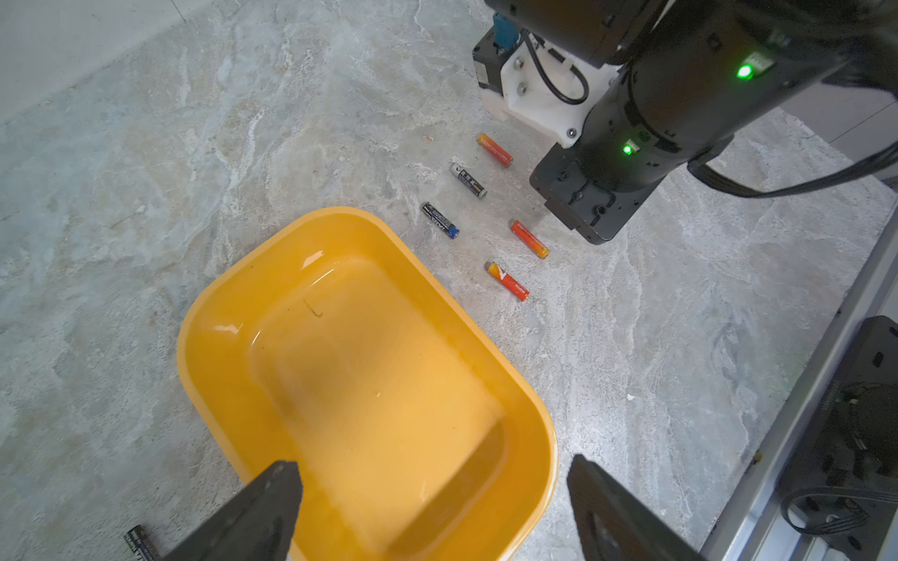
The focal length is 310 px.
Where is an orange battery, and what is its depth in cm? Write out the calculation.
Location: (484, 141)
Edge pixels: (479, 135), (510, 163)
Size in the image = sqrt((510 - 479)^2 + (163 - 135)^2) = 42 px
Actual size ≈ 4.2 cm
Distance from the camera = focal length * actual size / size in the image = 310 * 4.2 / 42 = 31.0 cm
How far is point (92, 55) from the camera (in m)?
0.323
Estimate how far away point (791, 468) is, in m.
0.257
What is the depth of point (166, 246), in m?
0.277
